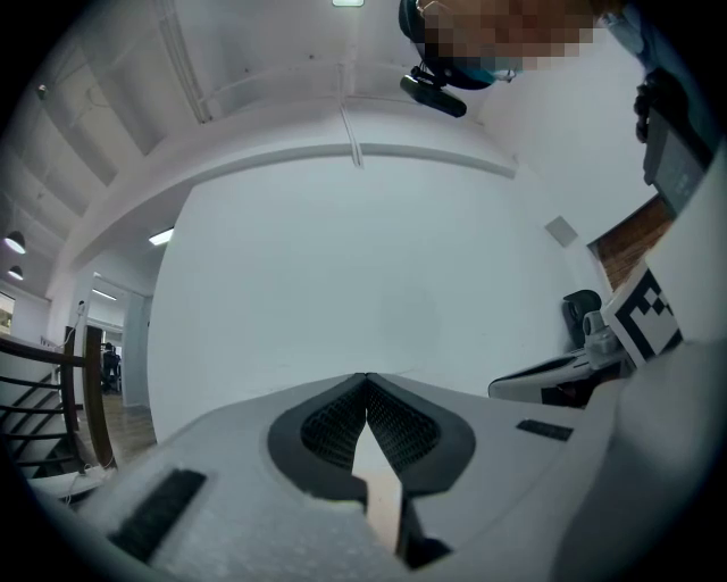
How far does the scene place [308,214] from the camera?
65.1 centimetres

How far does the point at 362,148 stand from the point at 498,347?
116.7 cm

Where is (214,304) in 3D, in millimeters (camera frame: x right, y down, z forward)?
(-538, 50, 499)

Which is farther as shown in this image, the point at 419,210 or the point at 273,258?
the point at 419,210

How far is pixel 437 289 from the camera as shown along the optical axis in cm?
57.9

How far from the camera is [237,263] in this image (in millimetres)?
557

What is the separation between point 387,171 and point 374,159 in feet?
0.413

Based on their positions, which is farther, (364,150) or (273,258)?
(364,150)

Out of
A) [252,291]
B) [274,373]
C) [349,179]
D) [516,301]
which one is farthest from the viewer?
[349,179]

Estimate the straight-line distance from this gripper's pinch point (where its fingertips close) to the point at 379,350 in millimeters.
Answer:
410

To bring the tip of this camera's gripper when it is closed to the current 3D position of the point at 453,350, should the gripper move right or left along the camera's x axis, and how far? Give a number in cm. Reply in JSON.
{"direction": "right", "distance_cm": 28.7}

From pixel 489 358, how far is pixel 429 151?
114.8cm

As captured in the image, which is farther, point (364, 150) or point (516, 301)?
point (364, 150)

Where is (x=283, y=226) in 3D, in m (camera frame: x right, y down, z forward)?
(-0.321, -0.253, 0.623)

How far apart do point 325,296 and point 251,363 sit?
0.318m

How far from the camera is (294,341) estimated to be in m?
0.487

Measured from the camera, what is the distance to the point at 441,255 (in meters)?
0.631

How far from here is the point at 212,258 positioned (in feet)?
1.826

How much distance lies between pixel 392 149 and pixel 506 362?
3.916 ft

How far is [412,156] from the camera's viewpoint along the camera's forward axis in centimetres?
86.3

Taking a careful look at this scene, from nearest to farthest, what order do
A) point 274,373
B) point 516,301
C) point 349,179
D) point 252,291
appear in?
point 274,373, point 252,291, point 516,301, point 349,179

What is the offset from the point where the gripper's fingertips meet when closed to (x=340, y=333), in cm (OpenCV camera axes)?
(-8.0, 7.8, 39.5)

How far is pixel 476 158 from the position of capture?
87.5 centimetres

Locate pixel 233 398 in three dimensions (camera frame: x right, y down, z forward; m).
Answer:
(-0.411, 0.341, 0.408)

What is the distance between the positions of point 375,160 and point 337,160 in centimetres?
20.6

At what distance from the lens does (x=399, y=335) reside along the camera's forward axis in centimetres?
51.6

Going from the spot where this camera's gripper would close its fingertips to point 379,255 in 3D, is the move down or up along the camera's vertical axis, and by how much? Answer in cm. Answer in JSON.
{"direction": "up", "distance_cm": 17.9}
